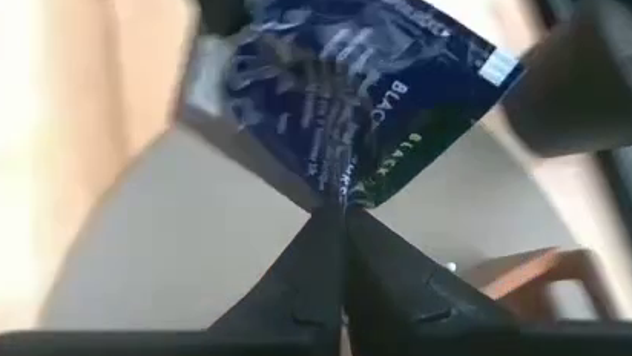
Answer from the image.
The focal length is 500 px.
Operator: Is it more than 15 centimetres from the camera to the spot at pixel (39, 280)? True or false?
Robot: true
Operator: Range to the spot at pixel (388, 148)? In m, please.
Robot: 0.101 metres
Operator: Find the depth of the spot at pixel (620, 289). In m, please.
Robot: 0.403 metres
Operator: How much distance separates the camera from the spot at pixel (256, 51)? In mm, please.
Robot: 102 millimetres
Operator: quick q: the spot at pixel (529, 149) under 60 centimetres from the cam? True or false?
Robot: true
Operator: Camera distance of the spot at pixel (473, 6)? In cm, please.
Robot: 41.5 centimetres
